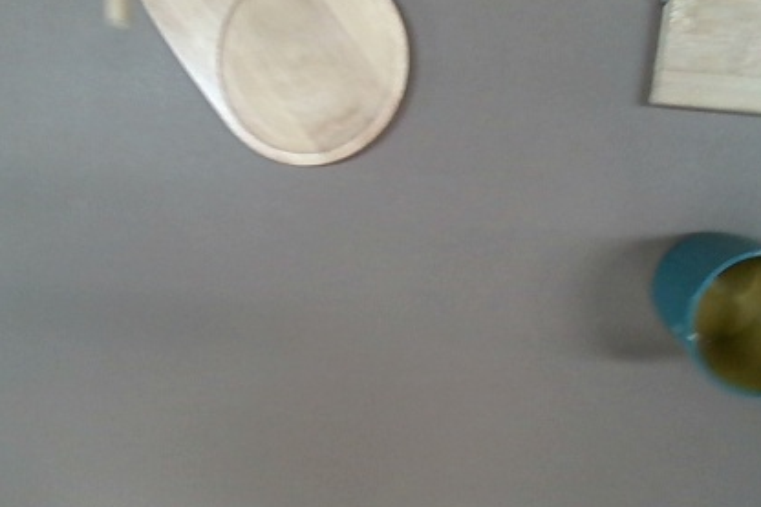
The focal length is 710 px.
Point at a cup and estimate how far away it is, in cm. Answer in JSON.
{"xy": [754, 319], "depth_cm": 46.3}
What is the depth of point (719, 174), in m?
0.46
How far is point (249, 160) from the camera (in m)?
0.50
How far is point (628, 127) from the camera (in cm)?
45.8
